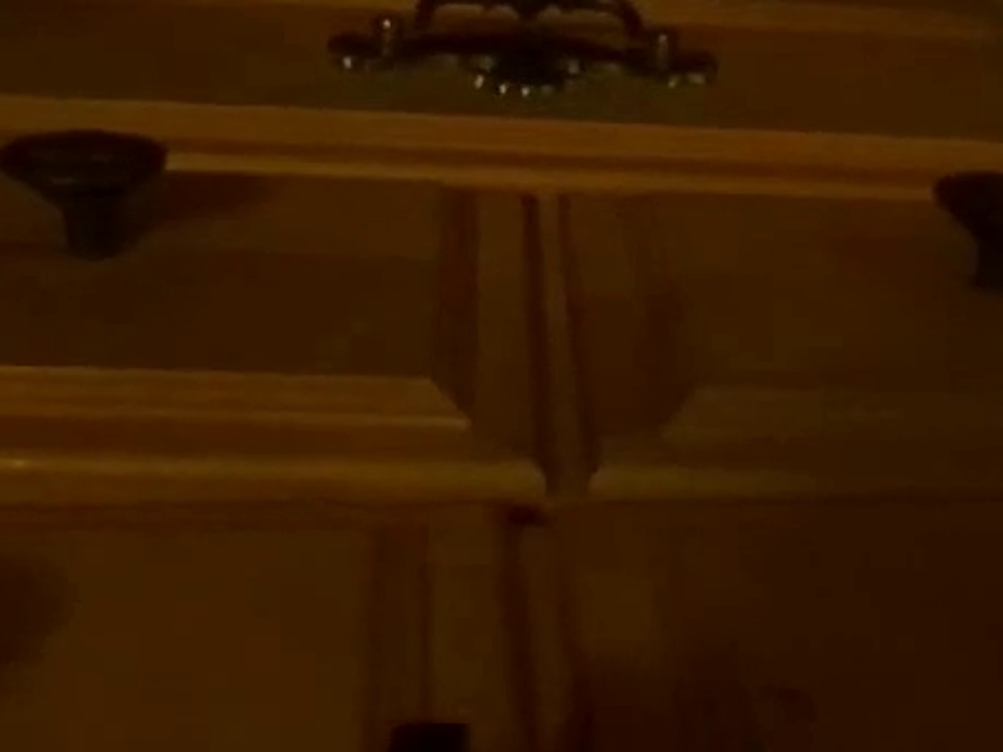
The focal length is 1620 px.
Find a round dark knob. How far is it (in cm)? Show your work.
Position in the image: (82, 164)
Edge pixels: (4, 143), (123, 201)
Size in pixels = sqrt((123 - 4)^2 + (201 - 143)^2) = 132 px
True size ≈ 2.5 cm
Distance from the camera = focal length * true size / size in pixels = 1620 * 2.5 / 132 = 30.7 cm
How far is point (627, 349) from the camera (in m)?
0.300
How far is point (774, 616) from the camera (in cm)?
22.7
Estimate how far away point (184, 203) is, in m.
0.346
